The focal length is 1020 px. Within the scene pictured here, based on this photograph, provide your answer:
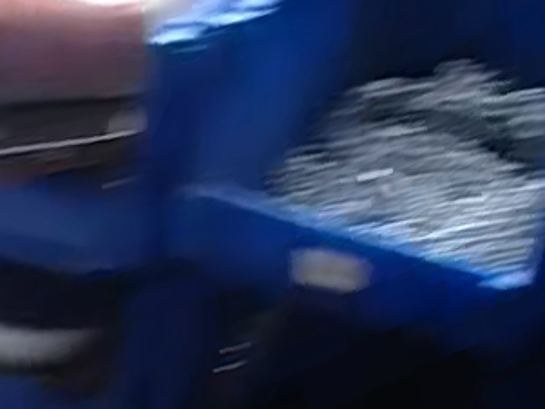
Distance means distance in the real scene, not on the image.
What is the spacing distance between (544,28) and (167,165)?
12.61 inches

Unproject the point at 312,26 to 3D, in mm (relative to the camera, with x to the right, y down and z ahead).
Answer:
(26, -114, 659)

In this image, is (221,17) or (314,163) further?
(314,163)

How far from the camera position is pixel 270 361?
2.108ft

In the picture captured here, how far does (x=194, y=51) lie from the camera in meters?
0.526

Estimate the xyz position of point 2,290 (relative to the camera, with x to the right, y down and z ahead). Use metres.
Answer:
(-0.162, 0.052, 0.618)

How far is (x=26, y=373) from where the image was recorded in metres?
0.610

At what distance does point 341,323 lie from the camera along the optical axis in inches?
23.55

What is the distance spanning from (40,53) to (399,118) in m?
0.276

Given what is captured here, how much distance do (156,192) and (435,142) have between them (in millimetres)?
244

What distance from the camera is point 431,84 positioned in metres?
0.769

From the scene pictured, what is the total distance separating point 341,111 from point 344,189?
0.100 m

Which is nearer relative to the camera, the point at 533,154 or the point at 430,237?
the point at 430,237

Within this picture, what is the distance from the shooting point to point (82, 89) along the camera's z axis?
59.2cm

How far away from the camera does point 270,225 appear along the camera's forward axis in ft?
1.703

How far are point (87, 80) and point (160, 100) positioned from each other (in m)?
0.078

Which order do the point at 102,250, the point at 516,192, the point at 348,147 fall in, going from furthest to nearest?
the point at 348,147, the point at 516,192, the point at 102,250

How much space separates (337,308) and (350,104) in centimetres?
19.8

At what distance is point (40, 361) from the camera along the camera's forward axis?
605 mm

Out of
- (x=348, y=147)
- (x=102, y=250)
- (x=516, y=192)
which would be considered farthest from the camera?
(x=348, y=147)

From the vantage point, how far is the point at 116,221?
0.544 metres

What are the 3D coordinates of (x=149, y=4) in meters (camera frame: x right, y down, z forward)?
(-0.068, -0.111, 0.576)

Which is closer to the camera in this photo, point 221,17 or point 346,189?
point 221,17
